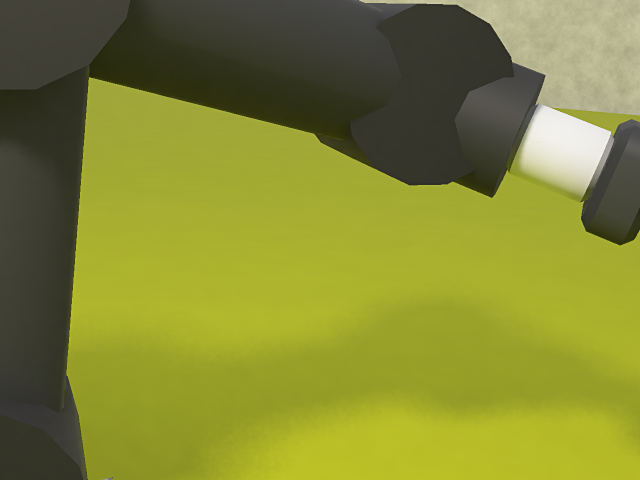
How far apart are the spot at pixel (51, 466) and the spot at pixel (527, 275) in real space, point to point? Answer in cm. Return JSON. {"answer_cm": 89.1}
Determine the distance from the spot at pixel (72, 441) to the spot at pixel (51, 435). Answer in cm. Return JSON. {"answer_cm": 2.1}
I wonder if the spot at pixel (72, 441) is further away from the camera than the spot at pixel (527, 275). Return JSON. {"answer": false}
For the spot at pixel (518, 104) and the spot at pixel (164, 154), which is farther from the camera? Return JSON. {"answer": "spot at pixel (164, 154)"}
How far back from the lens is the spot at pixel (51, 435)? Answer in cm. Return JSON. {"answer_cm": 38.6}
